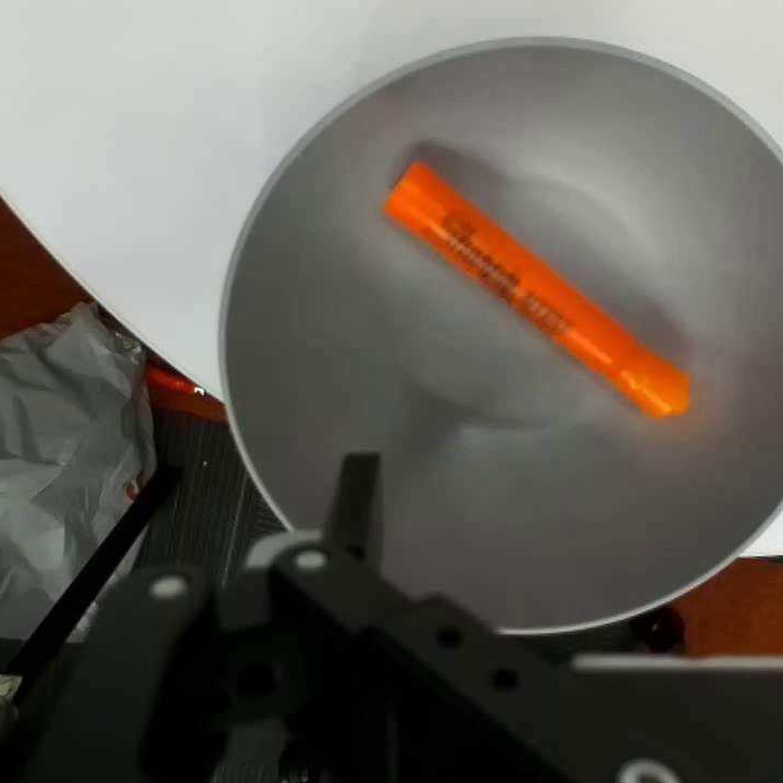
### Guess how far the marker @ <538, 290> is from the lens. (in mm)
Looks like 261 millimetres.

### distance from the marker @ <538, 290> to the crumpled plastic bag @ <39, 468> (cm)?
Best guess: 78 centimetres.

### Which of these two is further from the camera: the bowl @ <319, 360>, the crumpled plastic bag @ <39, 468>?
Probably the crumpled plastic bag.

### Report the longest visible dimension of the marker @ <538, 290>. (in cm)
12 centimetres, roughly.

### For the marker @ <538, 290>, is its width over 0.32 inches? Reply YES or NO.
YES

